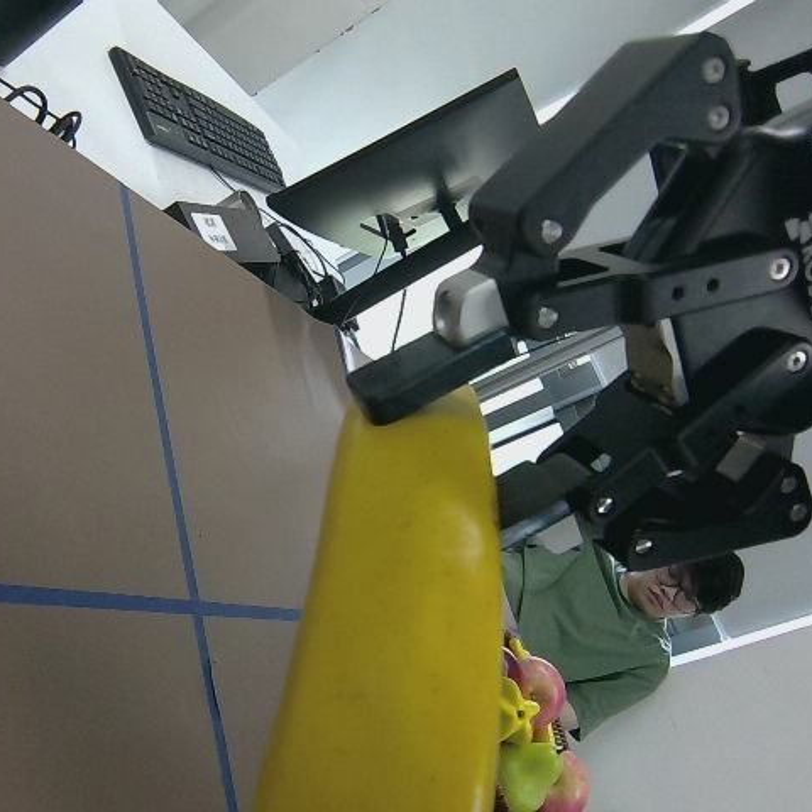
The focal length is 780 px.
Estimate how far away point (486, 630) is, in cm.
19.8
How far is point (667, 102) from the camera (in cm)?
19.1
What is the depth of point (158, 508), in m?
0.567
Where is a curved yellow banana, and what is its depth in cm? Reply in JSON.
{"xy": [386, 726], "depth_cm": 18.3}
